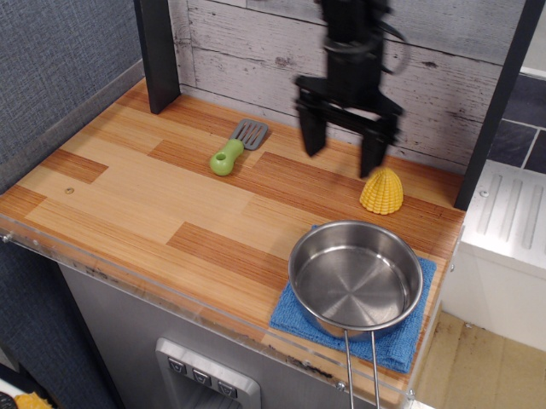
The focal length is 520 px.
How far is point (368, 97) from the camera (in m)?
0.421
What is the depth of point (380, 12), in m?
0.379
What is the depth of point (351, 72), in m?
0.399
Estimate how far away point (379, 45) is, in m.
0.409
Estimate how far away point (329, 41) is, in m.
0.395
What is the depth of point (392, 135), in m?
0.410
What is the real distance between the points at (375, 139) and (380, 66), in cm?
6.3
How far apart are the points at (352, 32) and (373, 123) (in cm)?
7.3
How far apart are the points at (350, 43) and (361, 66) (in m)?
0.022
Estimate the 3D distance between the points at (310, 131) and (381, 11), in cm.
12.0
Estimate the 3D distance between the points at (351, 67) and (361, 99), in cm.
3.2
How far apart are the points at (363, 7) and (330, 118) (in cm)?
10.2
